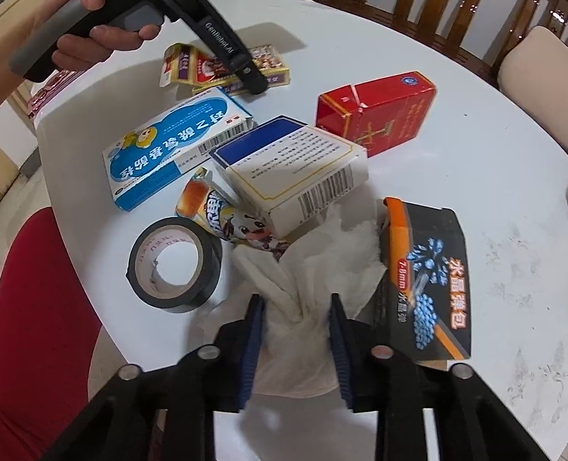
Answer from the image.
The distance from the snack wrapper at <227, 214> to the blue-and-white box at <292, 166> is 41mm.
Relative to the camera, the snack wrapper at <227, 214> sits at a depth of 135mm.
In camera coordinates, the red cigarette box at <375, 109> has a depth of 137mm.
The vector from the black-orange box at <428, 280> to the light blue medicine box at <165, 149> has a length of 180mm.
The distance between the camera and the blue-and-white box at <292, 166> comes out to 128mm.
